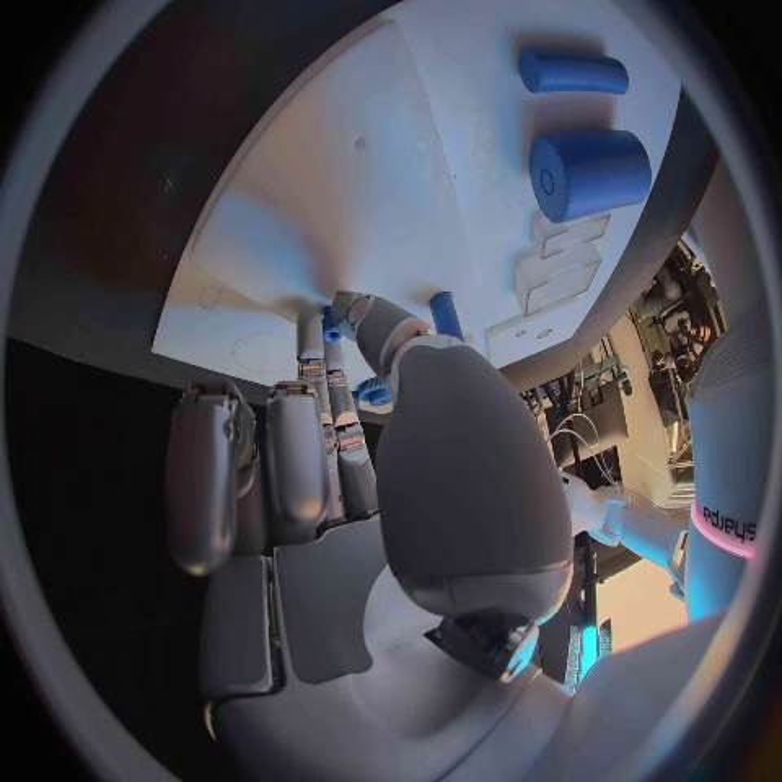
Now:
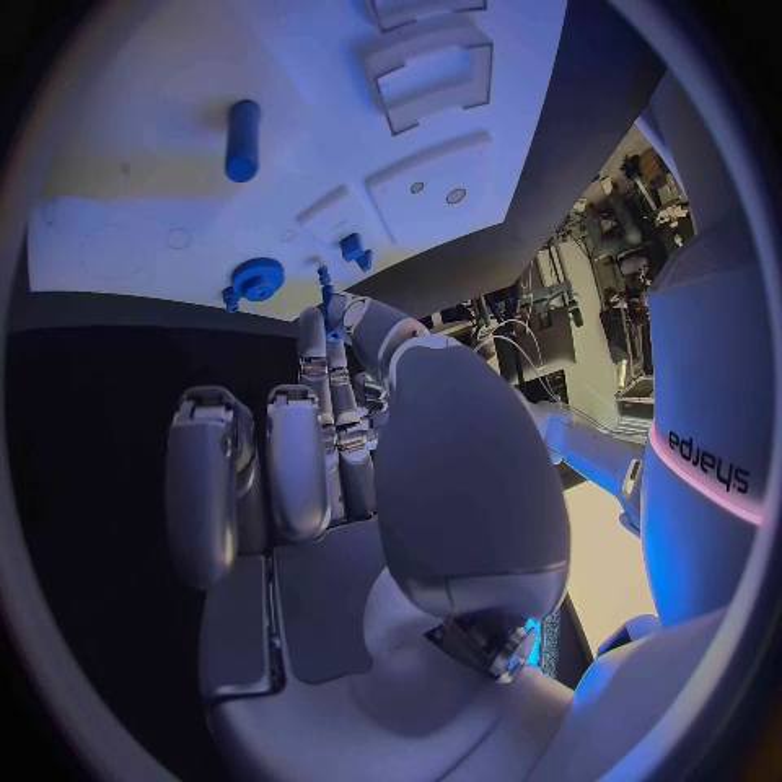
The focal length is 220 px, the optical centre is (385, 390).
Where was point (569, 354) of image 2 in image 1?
[621, 428]
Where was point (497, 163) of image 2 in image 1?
[576, 304]
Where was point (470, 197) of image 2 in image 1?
[552, 328]
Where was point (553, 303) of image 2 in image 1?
[603, 378]
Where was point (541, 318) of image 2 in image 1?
[592, 395]
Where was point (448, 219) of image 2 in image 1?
[533, 343]
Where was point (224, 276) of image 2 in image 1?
[352, 381]
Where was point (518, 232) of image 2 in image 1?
[581, 338]
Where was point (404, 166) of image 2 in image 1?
[516, 319]
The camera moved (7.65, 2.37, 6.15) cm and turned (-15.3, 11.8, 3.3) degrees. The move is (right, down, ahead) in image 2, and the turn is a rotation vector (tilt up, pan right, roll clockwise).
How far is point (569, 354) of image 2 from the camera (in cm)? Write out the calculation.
In image 1: (621, 428)
Lens distortion: too large to triangulate
Estimated depth ~ 122.2 cm
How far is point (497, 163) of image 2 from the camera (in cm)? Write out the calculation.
In image 1: (576, 304)
Lens distortion: too large to triangulate
Estimated depth ~ 15.5 cm
